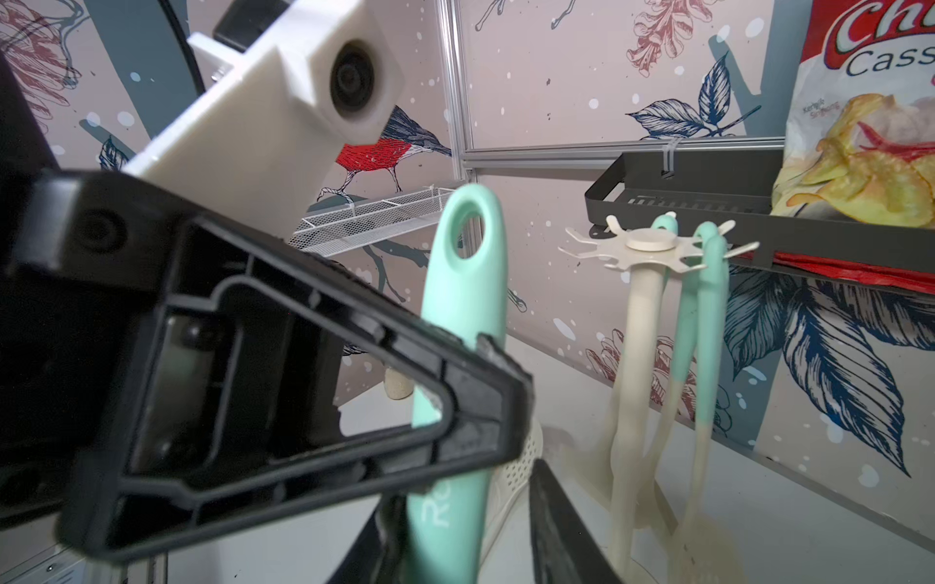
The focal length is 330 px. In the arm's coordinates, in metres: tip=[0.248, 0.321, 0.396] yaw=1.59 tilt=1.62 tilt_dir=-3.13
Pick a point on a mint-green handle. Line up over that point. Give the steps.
Mint-green handle: at (465, 284)
Spot straight below the gripper: (471, 475)
Error right in the picture ~ 0.002 m
Error up in the picture ~ 0.007 m
Picture right, in the arm's axes = (cos(yaw), sin(yaw)) = (cos(1.59), sin(1.59)) = (-0.019, 1.000)
Picture up, in the arm's axes = (-sin(yaw), cos(yaw)) = (-1.000, -0.019)
Move = error right * picture right + error up * picture up = 0.002 * (-0.019, 1.000) + 0.007 * (-1.000, -0.019) = (-0.007, 0.002) m
Goal = tip + move = (0.248, 0.321) + (-0.007, 0.002) = (0.241, 0.323) m
Length of the move = sqrt((-0.007)**2 + 0.002**2) = 0.007 m
Lined up already (within 0.02 m)? 0.007 < 0.02, so yes
